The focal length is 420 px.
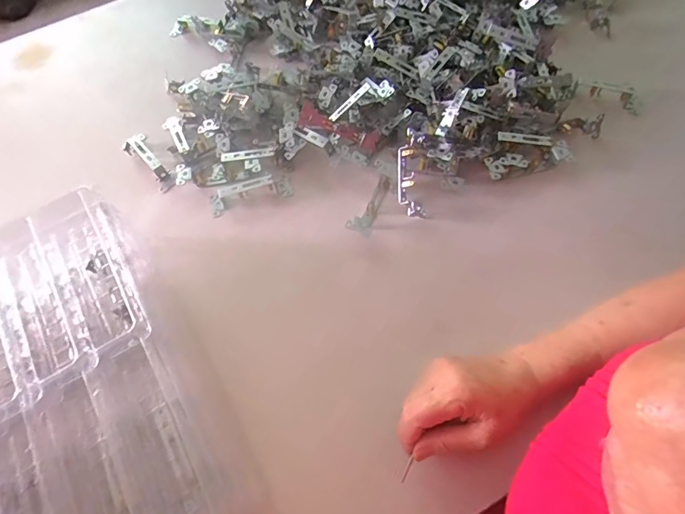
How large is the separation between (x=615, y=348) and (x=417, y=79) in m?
0.401

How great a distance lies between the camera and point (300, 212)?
53.5 centimetres

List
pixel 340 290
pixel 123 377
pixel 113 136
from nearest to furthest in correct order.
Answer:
pixel 123 377 < pixel 340 290 < pixel 113 136

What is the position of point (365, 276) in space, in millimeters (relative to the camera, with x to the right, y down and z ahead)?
(28, 23, 502)

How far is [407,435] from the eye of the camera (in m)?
0.364

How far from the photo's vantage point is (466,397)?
1.167 feet

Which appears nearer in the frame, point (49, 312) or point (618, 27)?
point (49, 312)

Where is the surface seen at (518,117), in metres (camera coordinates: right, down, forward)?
(0.228, -0.181, 0.544)

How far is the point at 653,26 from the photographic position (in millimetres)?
643

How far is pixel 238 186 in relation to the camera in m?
0.520

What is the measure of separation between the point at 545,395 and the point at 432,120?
36.2cm

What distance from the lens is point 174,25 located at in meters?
0.668

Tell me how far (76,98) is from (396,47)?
0.475m

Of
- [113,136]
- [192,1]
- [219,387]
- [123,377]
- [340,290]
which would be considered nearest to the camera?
[123,377]

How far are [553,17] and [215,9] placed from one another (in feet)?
1.744

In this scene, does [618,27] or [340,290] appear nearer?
[340,290]

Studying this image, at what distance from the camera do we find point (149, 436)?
0.350m

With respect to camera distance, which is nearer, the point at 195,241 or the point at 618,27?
the point at 195,241

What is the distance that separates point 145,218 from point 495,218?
0.447 metres

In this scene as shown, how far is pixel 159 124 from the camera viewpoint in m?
0.599

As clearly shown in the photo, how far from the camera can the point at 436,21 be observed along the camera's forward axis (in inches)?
24.07

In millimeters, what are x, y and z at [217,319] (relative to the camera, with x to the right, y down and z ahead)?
(-139, 70, 467)

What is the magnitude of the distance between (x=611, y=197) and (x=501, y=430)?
1.165 ft
